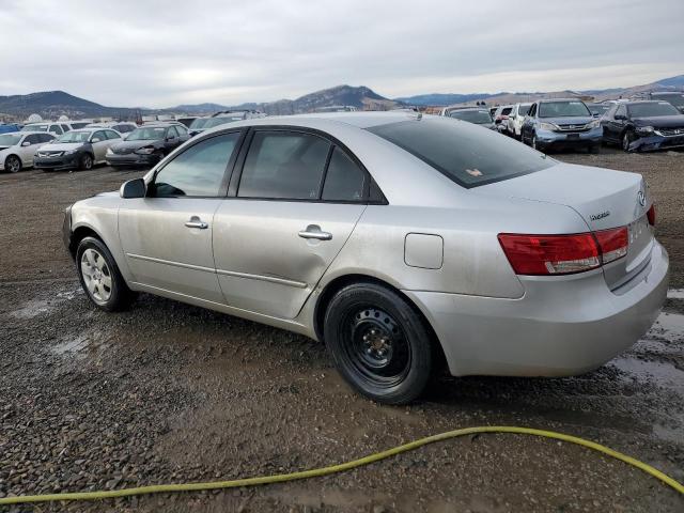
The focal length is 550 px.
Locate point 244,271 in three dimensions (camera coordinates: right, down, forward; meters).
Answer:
(-0.62, 0.10, 3.47)

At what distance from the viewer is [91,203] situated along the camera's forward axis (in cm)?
461

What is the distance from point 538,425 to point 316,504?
1212 millimetres

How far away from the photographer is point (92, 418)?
10.3 feet

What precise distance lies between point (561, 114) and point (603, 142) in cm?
228

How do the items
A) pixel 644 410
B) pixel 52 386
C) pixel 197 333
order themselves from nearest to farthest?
pixel 644 410, pixel 52 386, pixel 197 333

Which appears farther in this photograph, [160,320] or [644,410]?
[160,320]

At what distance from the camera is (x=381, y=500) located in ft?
7.76

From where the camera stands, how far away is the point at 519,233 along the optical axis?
243 centimetres

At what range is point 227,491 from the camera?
2.49 m

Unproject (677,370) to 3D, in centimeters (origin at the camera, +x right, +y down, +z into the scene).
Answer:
(198, 67, 327)

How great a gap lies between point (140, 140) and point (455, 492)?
57.9 ft

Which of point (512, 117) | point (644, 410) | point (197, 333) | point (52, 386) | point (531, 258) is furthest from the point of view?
point (512, 117)

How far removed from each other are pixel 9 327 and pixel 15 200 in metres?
9.58

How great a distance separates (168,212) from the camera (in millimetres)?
3910

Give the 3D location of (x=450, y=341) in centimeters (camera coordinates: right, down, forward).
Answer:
(53, 41, 268)

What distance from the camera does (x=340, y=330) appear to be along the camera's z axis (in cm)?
312

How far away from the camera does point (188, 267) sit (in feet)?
12.6

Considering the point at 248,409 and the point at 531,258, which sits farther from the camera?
the point at 248,409

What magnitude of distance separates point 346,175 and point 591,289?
1392mm

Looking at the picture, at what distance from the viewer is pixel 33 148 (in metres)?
20.5

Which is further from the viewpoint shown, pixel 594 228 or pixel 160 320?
pixel 160 320

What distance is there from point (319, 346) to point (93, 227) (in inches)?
85.2
